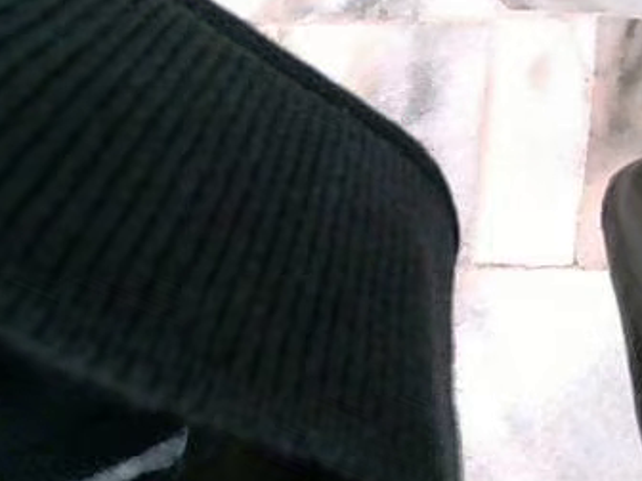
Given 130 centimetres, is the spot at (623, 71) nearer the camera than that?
yes

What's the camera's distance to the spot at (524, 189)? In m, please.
0.790 metres, roughly.

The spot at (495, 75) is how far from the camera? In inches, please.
The depth is 32.5 inches.

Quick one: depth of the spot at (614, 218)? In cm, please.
Approximately 9.0 centimetres.

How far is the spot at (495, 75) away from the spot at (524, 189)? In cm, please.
approx 13.4 centimetres

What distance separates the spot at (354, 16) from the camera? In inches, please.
Approximately 33.1 inches.

